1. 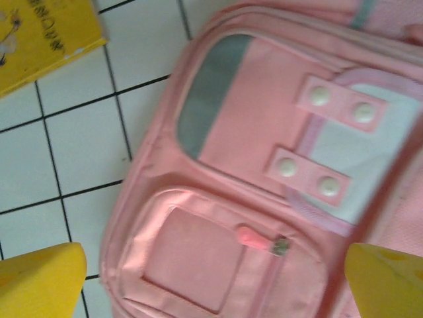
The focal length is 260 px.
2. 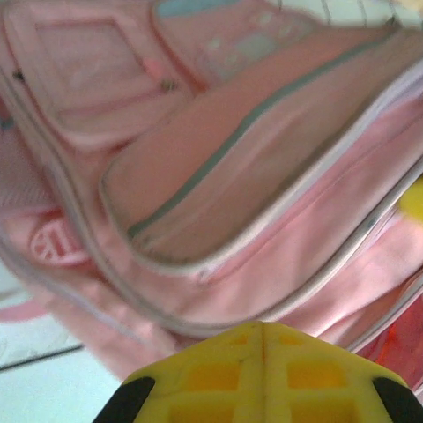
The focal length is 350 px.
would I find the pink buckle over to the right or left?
left
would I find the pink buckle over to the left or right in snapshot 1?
right
